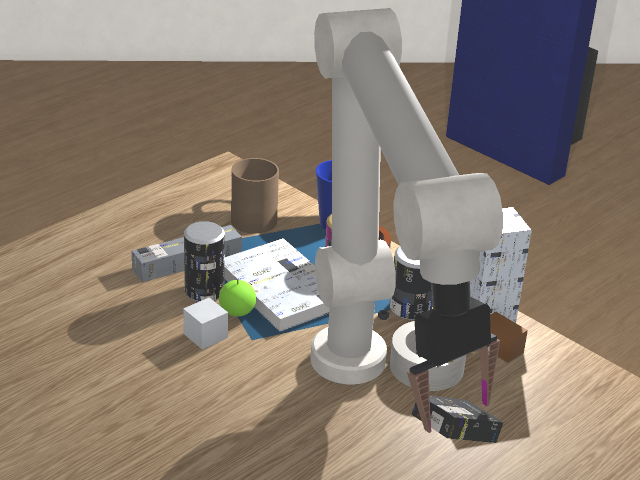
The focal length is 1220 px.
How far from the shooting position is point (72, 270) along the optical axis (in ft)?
6.83

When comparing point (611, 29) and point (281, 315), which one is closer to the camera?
point (281, 315)

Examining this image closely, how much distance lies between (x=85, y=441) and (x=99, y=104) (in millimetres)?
2814

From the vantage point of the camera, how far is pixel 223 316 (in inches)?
75.37

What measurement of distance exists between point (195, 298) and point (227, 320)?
11.2 cm

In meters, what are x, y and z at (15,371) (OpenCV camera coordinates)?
(-0.461, 0.199, 1.849)

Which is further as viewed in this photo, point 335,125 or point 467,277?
point 335,125

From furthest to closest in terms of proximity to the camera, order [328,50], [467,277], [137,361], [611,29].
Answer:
1. [611,29]
2. [137,361]
3. [328,50]
4. [467,277]

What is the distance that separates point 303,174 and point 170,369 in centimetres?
221.6

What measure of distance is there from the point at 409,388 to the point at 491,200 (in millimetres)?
577

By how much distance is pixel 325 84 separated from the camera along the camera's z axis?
4625mm

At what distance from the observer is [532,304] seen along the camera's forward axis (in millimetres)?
3479

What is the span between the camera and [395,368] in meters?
1.88

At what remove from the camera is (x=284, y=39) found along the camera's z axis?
4.73m

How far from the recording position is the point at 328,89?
458.9 centimetres

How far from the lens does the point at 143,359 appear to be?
188.8cm

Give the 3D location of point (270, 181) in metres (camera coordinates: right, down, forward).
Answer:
(-0.088, -0.104, 2.161)
